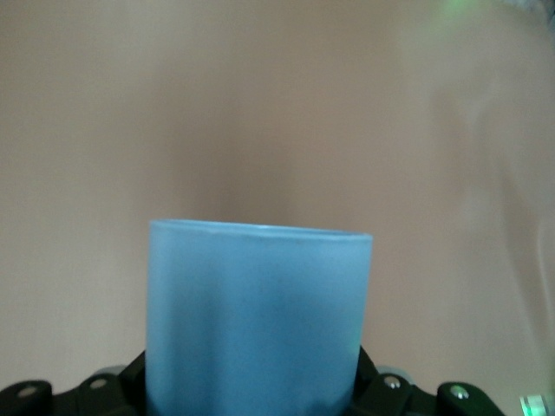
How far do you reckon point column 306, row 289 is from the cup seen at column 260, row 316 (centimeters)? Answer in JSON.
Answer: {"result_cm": 1.4}
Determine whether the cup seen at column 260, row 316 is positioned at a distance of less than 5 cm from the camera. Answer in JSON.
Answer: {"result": false}
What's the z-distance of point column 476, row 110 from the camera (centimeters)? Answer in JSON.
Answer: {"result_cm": 60.4}
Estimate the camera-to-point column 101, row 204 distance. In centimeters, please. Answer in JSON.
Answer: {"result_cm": 37.5}
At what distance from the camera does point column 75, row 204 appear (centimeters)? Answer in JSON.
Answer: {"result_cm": 36.7}
